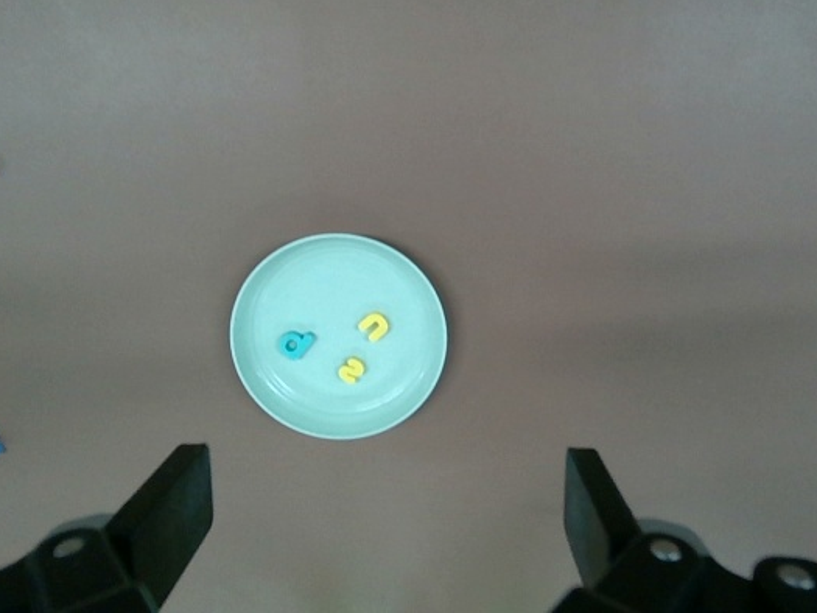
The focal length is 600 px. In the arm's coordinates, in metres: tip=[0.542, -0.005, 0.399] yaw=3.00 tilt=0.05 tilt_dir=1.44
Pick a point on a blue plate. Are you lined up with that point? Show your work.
Blue plate: pixel (338, 332)
Where the gripper would land: (417, 235)
Gap right in the image ≈ -0.075 m
Gap up in the image ≈ -0.091 m
Image right, in the arm's axes = (cos(yaw), sin(yaw)) = (cos(3.00), sin(3.00)) = (-0.990, 0.141)
Image up, in the arm's axes = (-sin(yaw), cos(yaw)) = (-0.141, -0.990)
Move = gap right · image right + gap up · image up = -0.075 · (-0.990, 0.141) + (-0.091) · (-0.141, -0.990) = (0.087, 0.080) m
Goal = tip + move = (0.542, -0.005) + (0.087, 0.080) = (0.629, 0.075) m
Length of the move = √(0.087² + 0.080²) = 0.118 m
Lined up (within 0.02 m)? 0.118 ≥ 0.02, so no
